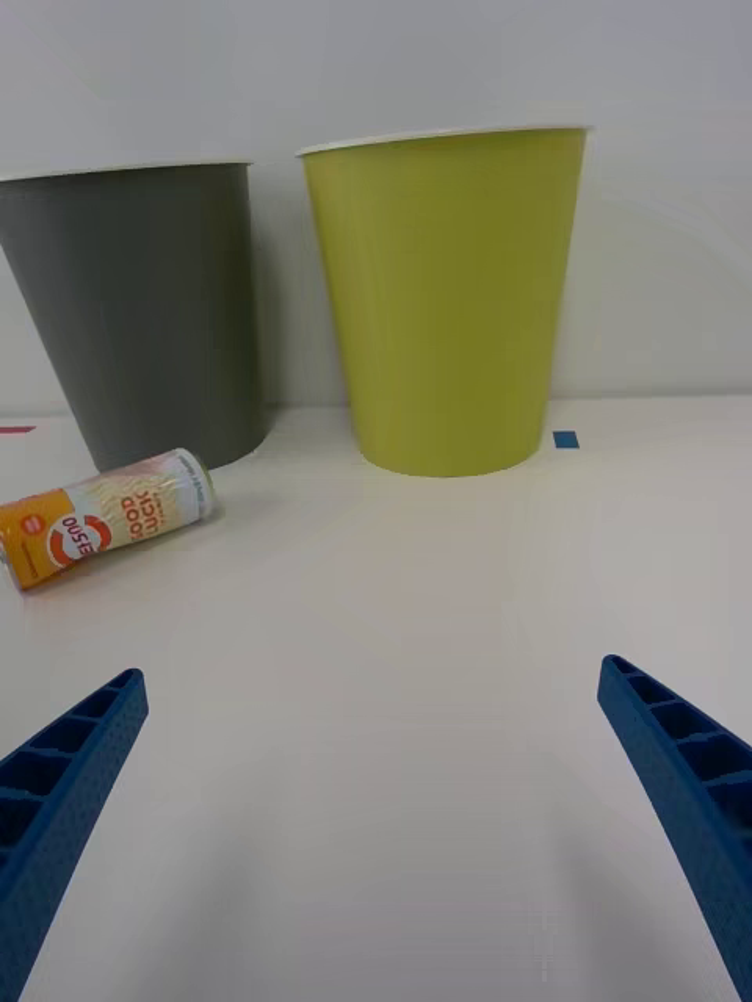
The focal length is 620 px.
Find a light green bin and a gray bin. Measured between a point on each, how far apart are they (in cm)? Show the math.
Light green bin: at (447, 298), depth: about 40.0 cm
Gray bin: at (141, 304), depth: about 43.6 cm
Gap across the image: about 21.4 cm
Depth gap = 43.6 - 40.0 = 3.6 cm
Straight-line distance = sqrt(gap across the image^2 + depth gap^2) = sqrt(21.4^2 + 3.6^2) = 21.7 cm
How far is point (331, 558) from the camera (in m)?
0.38
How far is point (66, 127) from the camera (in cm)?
53.0
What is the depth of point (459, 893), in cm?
19.9
